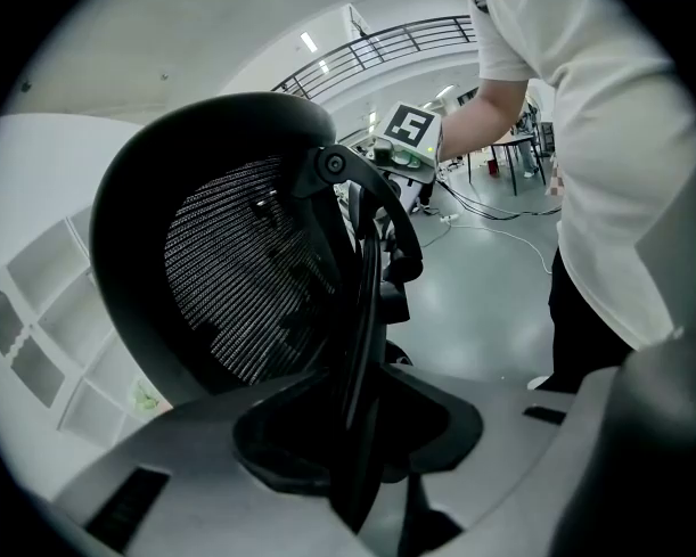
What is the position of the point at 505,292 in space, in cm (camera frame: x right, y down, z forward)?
(115.5, 10.5, 99.6)

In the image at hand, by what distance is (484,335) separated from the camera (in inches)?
35.53

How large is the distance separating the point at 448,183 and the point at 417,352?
10.971 feet

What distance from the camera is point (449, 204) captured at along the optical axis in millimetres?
2281

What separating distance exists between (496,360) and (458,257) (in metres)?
1.014

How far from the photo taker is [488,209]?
5.647 ft

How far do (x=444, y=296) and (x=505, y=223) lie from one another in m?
1.175

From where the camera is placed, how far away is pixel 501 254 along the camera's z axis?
121.4cm

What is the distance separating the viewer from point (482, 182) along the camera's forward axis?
2244 millimetres

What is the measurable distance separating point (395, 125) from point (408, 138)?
0.028 meters

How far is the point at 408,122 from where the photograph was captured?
17.7 cm

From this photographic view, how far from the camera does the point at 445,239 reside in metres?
1.767

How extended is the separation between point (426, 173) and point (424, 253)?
1.772 m

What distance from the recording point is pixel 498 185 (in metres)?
1.963

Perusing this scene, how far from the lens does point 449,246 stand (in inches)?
65.31

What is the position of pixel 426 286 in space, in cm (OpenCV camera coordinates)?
(70.9, 7.4, 146.5)

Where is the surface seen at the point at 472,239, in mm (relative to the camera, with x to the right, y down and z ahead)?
(1301, -404, 1541)
